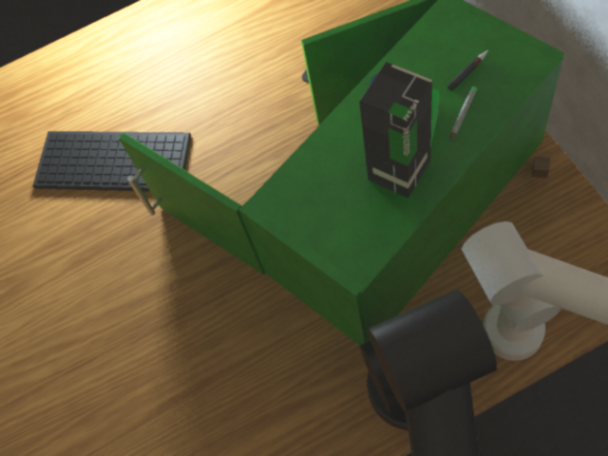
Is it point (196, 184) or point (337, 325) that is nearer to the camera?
point (196, 184)

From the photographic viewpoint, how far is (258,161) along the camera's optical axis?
5.090 feet

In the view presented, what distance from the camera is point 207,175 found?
1552 mm

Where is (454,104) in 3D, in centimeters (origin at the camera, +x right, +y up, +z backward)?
(23.7, 19.3, -125.9)

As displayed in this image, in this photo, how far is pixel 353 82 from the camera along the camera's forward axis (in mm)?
1485

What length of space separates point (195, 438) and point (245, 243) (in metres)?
0.332

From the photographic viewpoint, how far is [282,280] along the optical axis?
4.556 ft

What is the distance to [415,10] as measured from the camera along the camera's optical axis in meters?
1.375

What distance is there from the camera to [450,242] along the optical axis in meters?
1.376

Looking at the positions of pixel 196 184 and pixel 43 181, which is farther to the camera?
pixel 43 181

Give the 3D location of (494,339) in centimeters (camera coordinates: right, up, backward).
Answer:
(30.9, -18.1, -129.8)

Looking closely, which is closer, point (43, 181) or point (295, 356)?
point (295, 356)

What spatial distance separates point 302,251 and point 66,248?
0.564 meters

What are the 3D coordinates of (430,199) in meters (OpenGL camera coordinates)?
(0.188, 0.042, -1.189)

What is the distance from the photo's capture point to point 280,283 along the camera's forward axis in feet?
4.649

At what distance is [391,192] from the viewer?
1203mm

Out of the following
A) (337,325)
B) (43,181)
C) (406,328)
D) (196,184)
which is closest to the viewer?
(406,328)

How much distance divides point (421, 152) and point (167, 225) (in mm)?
571

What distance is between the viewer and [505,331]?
49.80 inches

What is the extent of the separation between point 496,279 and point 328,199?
0.312 metres

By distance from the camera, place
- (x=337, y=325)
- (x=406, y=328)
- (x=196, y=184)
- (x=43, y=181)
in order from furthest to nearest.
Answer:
(x=43, y=181) > (x=337, y=325) > (x=196, y=184) > (x=406, y=328)

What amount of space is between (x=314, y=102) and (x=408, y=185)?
40.0 cm

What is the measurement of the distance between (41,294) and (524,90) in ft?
3.035
